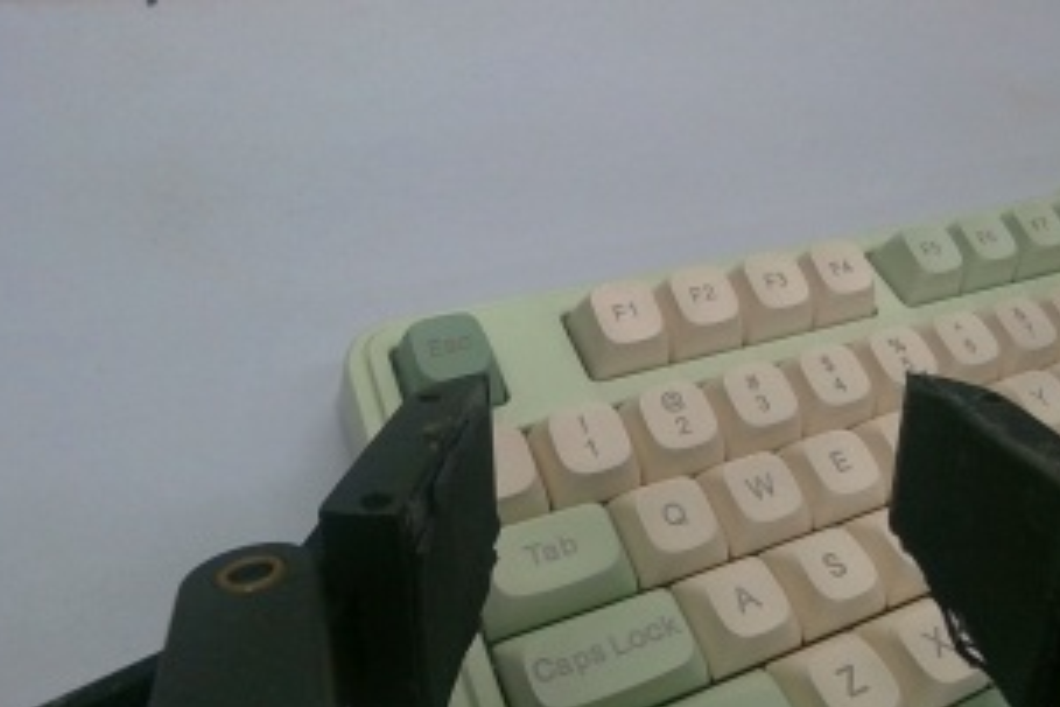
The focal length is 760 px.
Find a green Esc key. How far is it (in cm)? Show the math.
Position in the image: (442, 355)
Opposite edges: (393, 350), (494, 361)
Apparent size = √((494 − 393)² + (361 − 350)²) = 102 px
Real size ≈ 2.0 cm
Depth = focal length × real size / apparent size = 760 × 2.0 / 102 = 14.9 cm
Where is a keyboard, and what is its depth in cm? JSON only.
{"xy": [718, 687], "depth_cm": 12.1}
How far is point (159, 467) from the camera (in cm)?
16.6
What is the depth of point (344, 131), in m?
0.256
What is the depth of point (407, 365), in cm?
14.7
